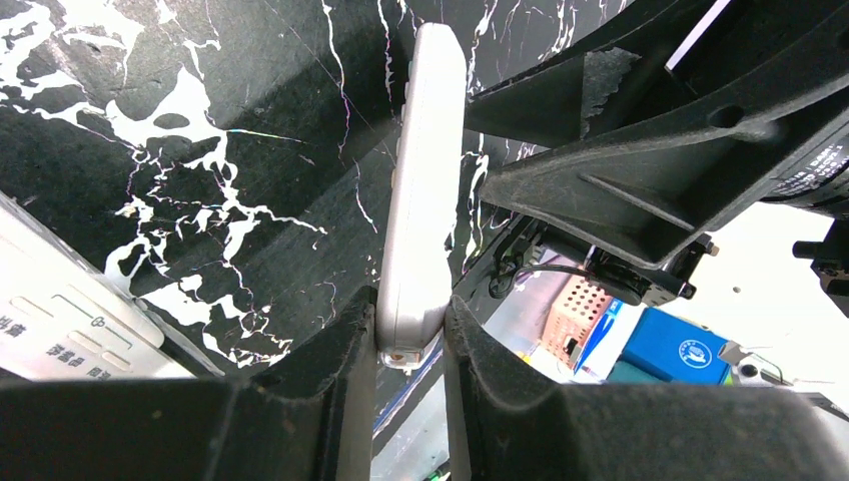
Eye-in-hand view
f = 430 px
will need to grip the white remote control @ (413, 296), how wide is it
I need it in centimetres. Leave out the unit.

2.0

